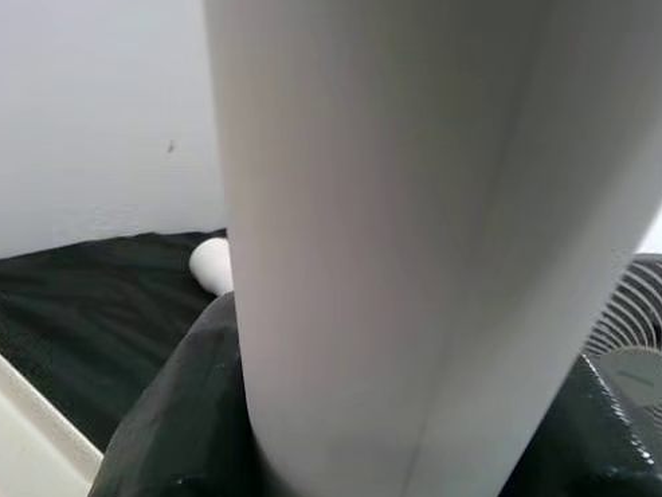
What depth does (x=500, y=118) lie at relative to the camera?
4.3cm

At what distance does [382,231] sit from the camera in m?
0.050

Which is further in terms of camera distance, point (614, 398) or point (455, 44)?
point (614, 398)

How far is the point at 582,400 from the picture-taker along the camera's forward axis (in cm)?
6.2

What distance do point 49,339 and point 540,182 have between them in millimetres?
430

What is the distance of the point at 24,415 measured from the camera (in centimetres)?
33.0

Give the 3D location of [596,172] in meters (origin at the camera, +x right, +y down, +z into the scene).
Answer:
(0.022, -0.006, 0.046)

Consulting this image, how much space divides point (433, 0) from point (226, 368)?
0.148ft

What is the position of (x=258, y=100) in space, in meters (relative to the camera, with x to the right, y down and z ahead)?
(-0.007, -0.013, 0.050)

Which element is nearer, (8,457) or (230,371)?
(230,371)

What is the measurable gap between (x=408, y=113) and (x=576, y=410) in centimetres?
4.0

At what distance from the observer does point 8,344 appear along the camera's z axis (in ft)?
1.255

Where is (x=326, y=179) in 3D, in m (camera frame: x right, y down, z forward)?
(0.000, -0.006, 0.050)

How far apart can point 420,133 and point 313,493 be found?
41mm

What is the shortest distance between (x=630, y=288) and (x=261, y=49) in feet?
1.539

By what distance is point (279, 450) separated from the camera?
0.059m

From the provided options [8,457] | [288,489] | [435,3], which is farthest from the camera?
[8,457]

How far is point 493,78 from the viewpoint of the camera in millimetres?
41

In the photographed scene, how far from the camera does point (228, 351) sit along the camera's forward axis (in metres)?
0.067

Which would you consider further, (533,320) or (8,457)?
(8,457)

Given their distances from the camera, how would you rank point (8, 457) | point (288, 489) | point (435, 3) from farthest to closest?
point (8, 457) → point (288, 489) → point (435, 3)

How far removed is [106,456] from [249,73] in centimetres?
4.4

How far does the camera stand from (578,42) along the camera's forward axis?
0.040 meters
